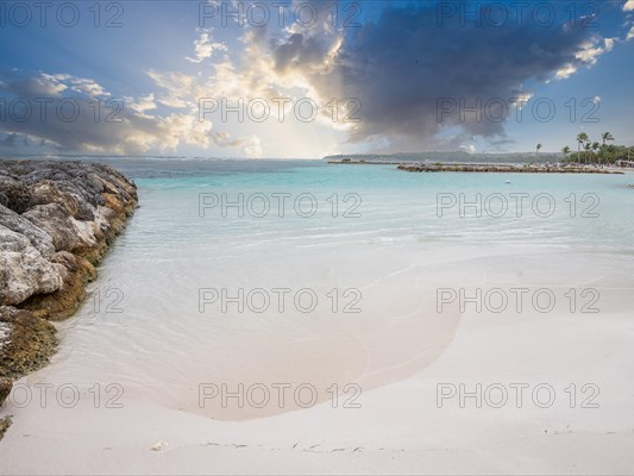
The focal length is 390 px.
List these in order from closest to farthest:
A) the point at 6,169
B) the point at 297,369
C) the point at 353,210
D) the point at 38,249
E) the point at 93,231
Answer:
the point at 297,369 < the point at 38,249 < the point at 93,231 < the point at 6,169 < the point at 353,210

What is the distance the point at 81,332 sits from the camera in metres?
5.03

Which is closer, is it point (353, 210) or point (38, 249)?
point (38, 249)

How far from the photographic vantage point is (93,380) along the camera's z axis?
399cm

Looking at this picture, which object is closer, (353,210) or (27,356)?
(27,356)

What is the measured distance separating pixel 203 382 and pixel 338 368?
1.42 metres

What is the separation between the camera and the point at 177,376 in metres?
4.12

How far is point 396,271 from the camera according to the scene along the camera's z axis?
7.67 metres

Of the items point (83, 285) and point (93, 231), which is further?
point (93, 231)

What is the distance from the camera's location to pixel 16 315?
4.35 m

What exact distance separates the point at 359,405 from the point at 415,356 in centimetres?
117

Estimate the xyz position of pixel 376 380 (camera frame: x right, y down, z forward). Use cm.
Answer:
(62, 147, 408)

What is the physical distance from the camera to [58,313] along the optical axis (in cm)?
538

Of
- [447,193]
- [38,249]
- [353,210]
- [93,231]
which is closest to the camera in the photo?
[38,249]

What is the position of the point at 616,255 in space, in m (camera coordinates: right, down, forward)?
(6.93, 0.40, 9.12)

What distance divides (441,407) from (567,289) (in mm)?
4475

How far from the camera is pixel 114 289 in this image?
671 centimetres

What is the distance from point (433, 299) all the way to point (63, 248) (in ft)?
22.1

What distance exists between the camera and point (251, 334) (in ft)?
16.7

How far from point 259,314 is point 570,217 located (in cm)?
1437

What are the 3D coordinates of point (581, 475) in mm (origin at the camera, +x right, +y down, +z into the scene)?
(1887, 1695, 2817)

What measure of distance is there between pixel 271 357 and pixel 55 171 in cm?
1230

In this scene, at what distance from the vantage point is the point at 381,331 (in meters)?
5.18
